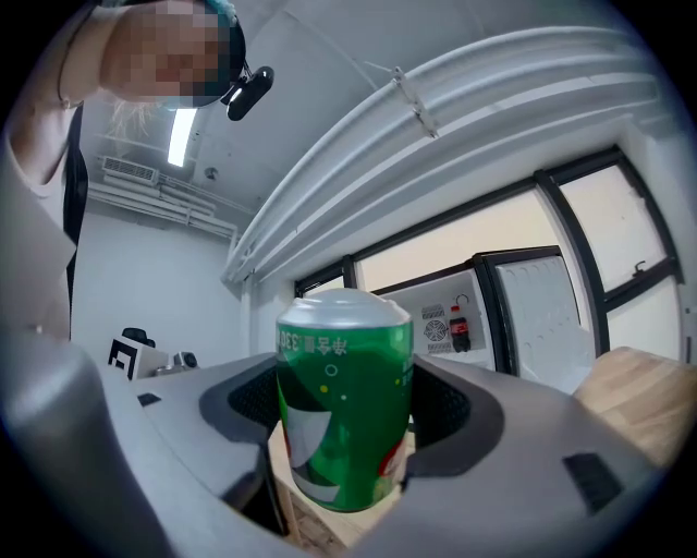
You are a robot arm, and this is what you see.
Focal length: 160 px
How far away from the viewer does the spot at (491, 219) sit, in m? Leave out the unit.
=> 0.86
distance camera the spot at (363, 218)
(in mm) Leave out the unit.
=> 1182
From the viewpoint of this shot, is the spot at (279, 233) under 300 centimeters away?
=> Yep.
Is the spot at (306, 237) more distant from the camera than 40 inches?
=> Yep.
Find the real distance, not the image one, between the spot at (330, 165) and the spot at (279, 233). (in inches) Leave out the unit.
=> 30
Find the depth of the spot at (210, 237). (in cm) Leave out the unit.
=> 217
